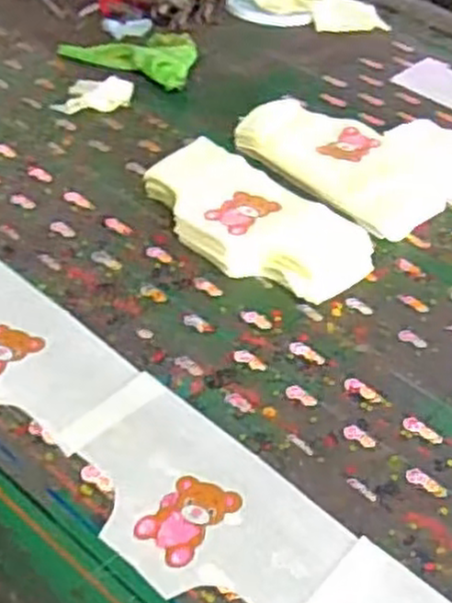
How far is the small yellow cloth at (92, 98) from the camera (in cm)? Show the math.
Opposite edges: (51, 106), (131, 102)
Real size ≈ 11.8 cm
Apparent size = √((131 - 51)² + (106 - 102)²) = 80 px
Focal length ≈ 730 px
Distance from the camera = focal length × real size / apparent size = 730 × 11.8 / 80 = 107.7 cm
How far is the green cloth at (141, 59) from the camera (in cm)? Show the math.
Opposite edges: (60, 45), (185, 85)
Real size ≈ 21.3 cm
Apparent size = √((185 - 60)² + (85 - 45)²) = 131 px
Distance from the camera = focal length × real size / apparent size = 730 × 21.3 / 131 = 118.7 cm
